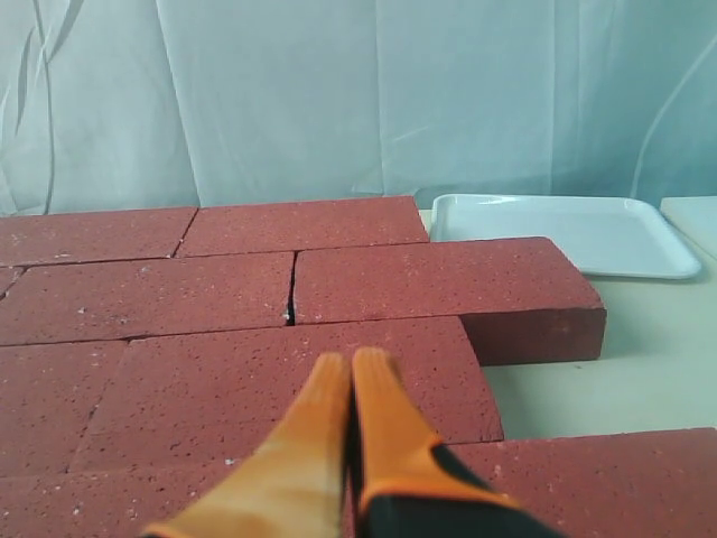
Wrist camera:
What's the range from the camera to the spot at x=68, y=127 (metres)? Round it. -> 0.68 metres.
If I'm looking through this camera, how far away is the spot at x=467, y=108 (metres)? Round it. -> 0.68 metres.
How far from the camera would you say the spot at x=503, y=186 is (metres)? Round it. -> 0.73 metres.
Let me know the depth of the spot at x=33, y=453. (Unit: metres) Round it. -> 0.31 metres.
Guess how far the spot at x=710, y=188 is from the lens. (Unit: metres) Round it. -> 0.74 metres.
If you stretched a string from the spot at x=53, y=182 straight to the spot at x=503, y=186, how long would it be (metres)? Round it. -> 0.58 metres.
